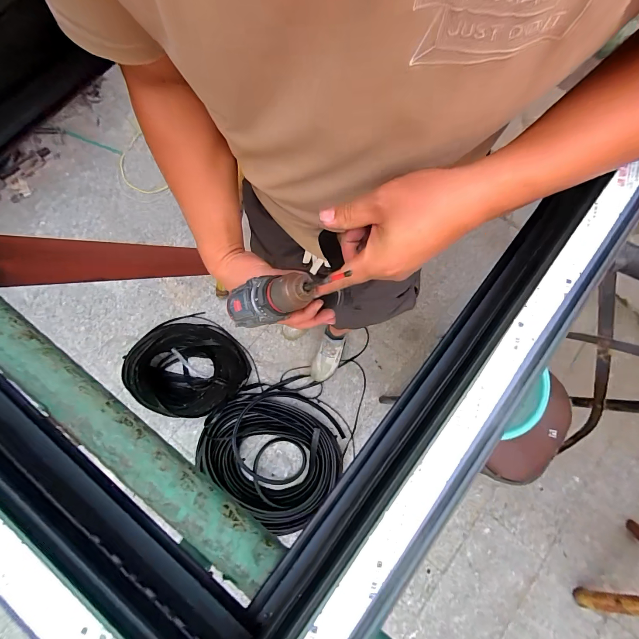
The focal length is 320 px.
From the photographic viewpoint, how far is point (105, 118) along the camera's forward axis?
5.668 feet

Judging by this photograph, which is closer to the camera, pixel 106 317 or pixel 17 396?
pixel 17 396

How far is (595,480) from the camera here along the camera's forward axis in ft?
4.338

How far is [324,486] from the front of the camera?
4.090 ft

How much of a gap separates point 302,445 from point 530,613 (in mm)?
1093

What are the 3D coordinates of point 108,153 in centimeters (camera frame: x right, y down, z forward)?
(-111.1, -87.2, 167.4)

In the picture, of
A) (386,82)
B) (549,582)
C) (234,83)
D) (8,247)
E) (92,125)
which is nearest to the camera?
(386,82)

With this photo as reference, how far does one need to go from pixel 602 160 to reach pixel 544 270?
0.294ft

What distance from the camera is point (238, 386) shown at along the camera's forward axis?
1348 millimetres

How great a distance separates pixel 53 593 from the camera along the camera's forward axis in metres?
0.224

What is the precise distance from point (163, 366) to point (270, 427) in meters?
0.536

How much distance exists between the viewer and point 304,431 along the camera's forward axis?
1331mm

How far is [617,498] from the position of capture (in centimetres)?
132.3

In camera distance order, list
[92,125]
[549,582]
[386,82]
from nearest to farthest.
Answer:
[386,82] < [549,582] < [92,125]

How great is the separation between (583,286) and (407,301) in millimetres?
543

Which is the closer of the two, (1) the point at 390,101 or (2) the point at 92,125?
(1) the point at 390,101

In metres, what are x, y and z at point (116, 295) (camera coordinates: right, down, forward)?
(-0.961, -0.115, 1.503)

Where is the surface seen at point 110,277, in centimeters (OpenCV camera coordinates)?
(-39.0, -7.8, 59.2)

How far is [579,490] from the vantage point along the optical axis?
131.6cm

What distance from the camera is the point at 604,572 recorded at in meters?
1.273

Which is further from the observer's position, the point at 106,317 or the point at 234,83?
the point at 106,317

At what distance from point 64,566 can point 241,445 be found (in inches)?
44.63

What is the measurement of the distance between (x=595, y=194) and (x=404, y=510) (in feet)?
1.106
